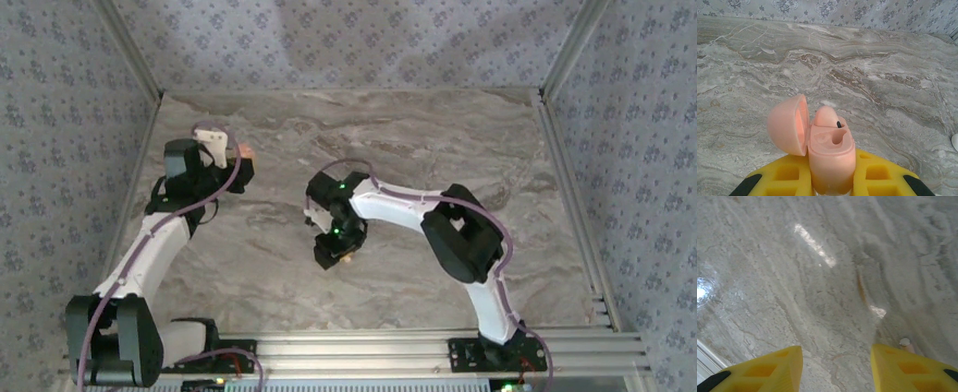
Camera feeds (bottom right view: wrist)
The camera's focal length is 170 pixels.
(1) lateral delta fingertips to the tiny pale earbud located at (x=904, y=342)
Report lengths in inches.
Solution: Right by 1.5 in.
